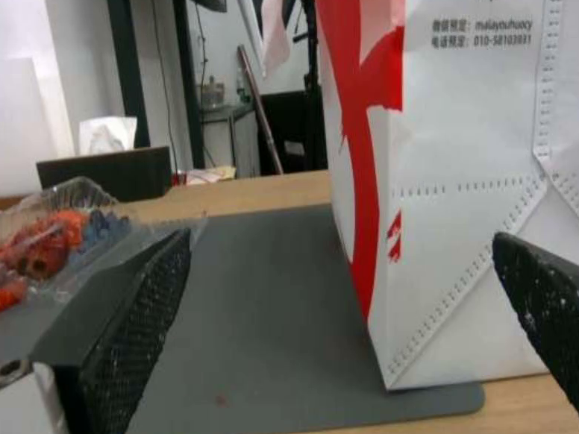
**For the log: distance between the spot at (68, 278) and the bag at (472, 179)? No need to be exact.**
43 cm

**Please tell me the depth of the bag at (472, 179) as seen from the camera. No need to be exact.**
20 cm

**Of the spot at (68, 278) and the spot at (253, 326), which sits deeper in the scene?**
the spot at (68, 278)

**What is the distance between the camera and the spot at (4, 44)? No need to be exact.**
81 cm

**What's the camera's distance to the spot at (23, 32)? No need to be exact.**
81 cm

**How far away does the spot at (97, 342) sit from the point where this was shot? No need to be exact.**
8 cm

